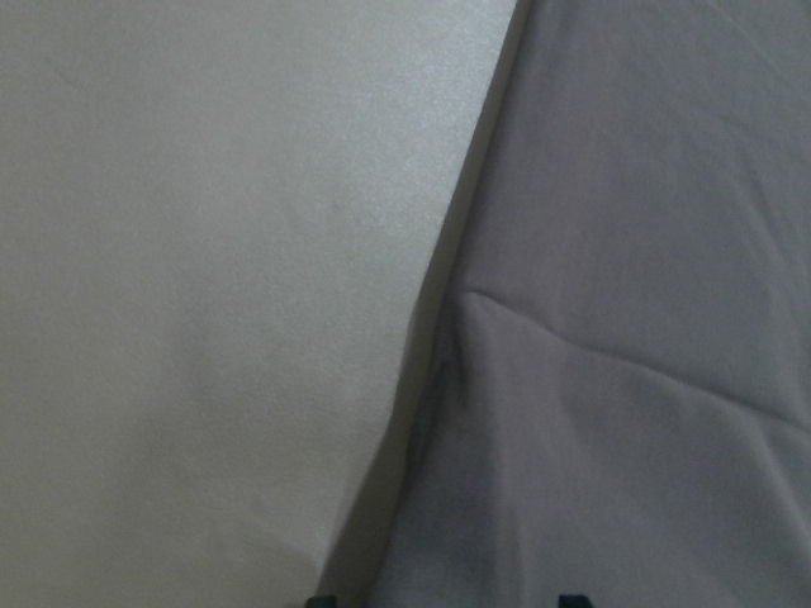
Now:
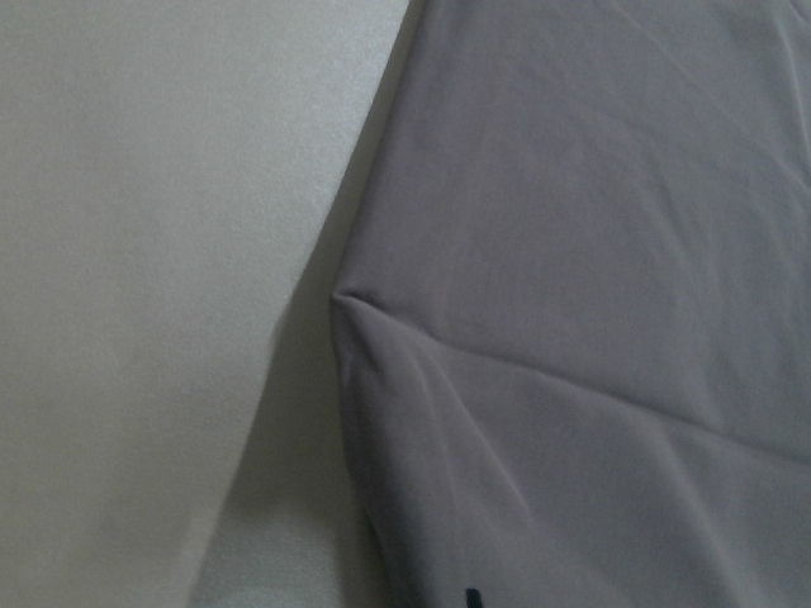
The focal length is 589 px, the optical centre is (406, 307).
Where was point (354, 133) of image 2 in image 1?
[472, 128]
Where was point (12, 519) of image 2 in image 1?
[175, 504]
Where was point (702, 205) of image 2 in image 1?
[792, 200]
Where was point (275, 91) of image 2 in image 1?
[401, 87]
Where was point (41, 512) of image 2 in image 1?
[201, 497]
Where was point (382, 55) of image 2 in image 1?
[496, 50]
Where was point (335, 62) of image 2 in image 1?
[454, 58]
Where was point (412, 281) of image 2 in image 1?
[527, 275]
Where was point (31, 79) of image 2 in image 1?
[185, 75]
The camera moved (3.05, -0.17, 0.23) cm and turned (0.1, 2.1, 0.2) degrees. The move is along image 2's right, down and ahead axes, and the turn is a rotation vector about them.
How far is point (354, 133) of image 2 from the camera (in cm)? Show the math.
Same point in image 1: (472, 128)
Lens distortion: small
With the camera's turn undone = (472, 128) rotated by (-0.1, -2.1, -0.2) degrees = (450, 130)
Disparity in x = 450 - 354 = 96 px
Pixels from centre = 450 - 406 = 44 px
Depth = (focal length · move right - pixels from centre · move ahead) / disparity = (589 · 3.05 - 44 · 0.23) / 96 = (1796.45 - 10.12) / 96 = 1786.33 / 96 = 18.6 cm
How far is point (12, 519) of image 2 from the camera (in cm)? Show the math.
Same point in image 1: (175, 504)
Lens distortion: small
With the camera's turn undone = (175, 504) rotated by (-0.1, -2.1, -0.2) degrees = (150, 509)
Disparity in x = 150 - 12 = 138 px
Pixels from centre = 150 - 406 = -256 px
Depth = (focal length · move right - pixels from centre · move ahead) / disparity = (589 · 3.05 - (-256) · 0.23) / 138 = (1796.45 - (-58.88)) / 138 = 1855.33 / 138 = 13.4 cm
